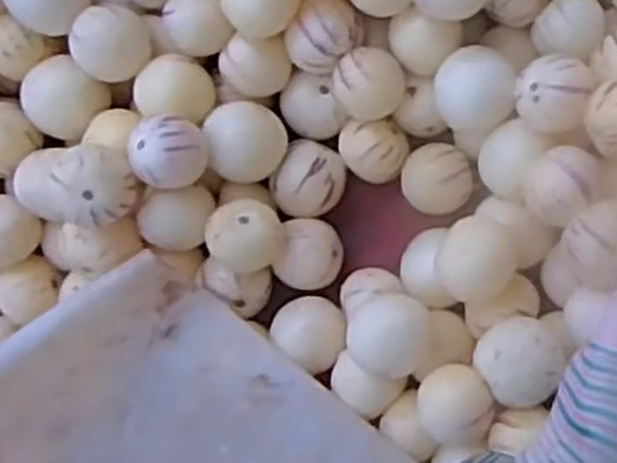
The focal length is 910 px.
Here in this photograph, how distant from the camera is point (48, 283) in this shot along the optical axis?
25.55 inches

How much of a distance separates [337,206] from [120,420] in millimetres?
206

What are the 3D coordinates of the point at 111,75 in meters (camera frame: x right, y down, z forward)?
(-0.125, -0.100, 0.614)

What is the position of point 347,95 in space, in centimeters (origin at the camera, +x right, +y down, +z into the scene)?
(2.5, -8.5, 57.5)

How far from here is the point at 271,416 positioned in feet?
1.912

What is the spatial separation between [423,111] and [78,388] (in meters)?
0.287

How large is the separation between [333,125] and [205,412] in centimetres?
20.6

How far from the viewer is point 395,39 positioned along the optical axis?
1.881ft

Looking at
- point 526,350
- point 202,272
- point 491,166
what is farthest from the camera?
point 202,272

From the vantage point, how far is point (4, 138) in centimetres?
63.0

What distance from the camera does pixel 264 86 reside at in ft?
1.983

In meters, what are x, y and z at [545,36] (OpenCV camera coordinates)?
(0.143, -0.118, 0.545)

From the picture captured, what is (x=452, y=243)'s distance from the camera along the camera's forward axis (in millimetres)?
534

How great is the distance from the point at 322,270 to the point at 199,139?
0.374 feet

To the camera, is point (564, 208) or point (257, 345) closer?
point (564, 208)

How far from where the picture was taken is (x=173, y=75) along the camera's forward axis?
596mm

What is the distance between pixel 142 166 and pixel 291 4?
0.435 feet

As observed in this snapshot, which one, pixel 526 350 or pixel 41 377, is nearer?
pixel 526 350

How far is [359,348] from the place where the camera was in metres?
0.547

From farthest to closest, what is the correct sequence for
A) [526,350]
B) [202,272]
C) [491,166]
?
[202,272], [491,166], [526,350]

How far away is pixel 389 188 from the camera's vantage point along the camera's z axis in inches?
24.44

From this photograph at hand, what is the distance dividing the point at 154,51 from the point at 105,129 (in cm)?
6.2
